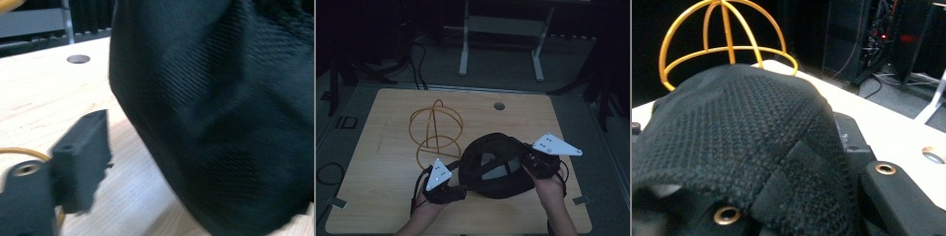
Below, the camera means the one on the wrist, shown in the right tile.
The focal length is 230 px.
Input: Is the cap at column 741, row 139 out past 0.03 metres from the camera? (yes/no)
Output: yes
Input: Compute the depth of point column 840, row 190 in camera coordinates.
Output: 0.07 metres
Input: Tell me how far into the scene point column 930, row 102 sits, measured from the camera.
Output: 1.73 metres
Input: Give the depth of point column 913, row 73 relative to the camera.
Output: 2.05 metres
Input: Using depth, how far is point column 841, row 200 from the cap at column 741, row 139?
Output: 0.03 metres
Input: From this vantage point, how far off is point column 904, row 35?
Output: 1.72 metres
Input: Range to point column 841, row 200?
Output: 0.06 metres
